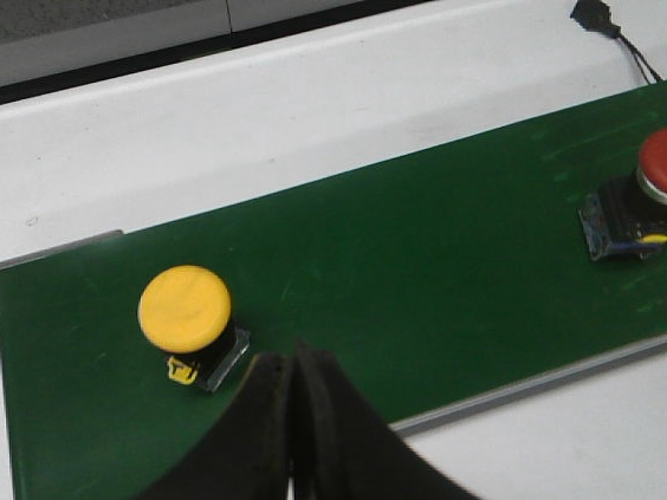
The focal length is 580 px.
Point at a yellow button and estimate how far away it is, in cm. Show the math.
Position in the image: (185, 306)
Endpoints: (138, 309), (230, 309)
Span in the image = 230 − 138 = 92 px
Actual span ≈ 4.1 cm
Distance from the camera = focal length × actual span ÷ span in the image = 580 × 4.1 ÷ 92 = 25.8 cm
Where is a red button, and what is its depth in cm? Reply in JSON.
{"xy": [649, 168], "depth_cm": 27.7}
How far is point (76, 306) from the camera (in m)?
0.320
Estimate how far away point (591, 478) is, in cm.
33.4
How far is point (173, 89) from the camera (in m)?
0.468
